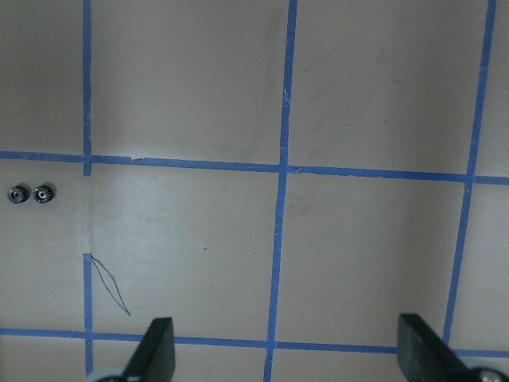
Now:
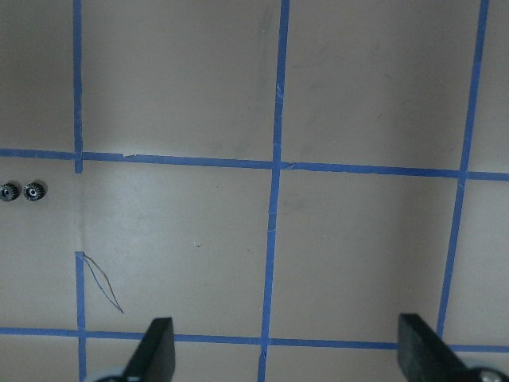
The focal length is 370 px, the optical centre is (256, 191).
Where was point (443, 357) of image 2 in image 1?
on the gripper
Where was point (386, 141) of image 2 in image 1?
[392, 145]
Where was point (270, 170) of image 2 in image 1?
[276, 174]
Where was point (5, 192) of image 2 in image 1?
[14, 194]
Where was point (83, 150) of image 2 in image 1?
[92, 153]
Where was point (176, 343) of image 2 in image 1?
[182, 345]
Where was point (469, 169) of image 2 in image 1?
[476, 173]
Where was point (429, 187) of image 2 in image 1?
[435, 191]
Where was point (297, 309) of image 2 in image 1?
[303, 313]
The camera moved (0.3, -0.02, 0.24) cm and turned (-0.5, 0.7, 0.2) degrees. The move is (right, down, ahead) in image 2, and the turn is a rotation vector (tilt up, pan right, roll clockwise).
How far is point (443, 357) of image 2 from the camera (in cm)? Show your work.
Match in image 1: it moves with the camera, so can't triangulate
Depth by eye ≈ 11.2 cm
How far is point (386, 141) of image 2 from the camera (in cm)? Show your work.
Match in image 1: (392, 145)
Lens distortion: small
Corrected for the turn = (392, 145) rotated by (0.5, -0.7, -0.2) degrees = (387, 141)
Shift in x = 387 - 386 = 1 px, too small to triangulate
Depth by eye ≈ 46.2 cm
